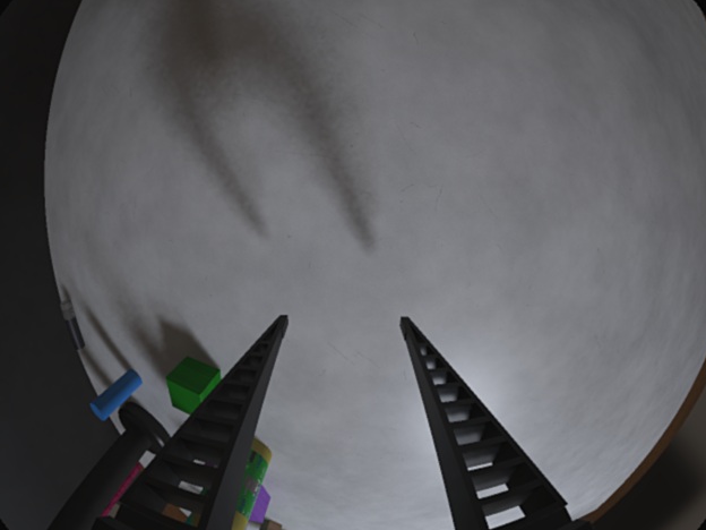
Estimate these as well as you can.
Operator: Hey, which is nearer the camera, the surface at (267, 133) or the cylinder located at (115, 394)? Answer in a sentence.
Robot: The nearer to the camera, of the surface at (267, 133) and the cylinder located at (115, 394), is the surface at (267, 133).
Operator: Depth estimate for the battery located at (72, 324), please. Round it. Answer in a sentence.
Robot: From where the picture was taken, the battery located at (72, 324) is about 8 inches away.
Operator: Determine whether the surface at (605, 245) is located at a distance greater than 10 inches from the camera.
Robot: No
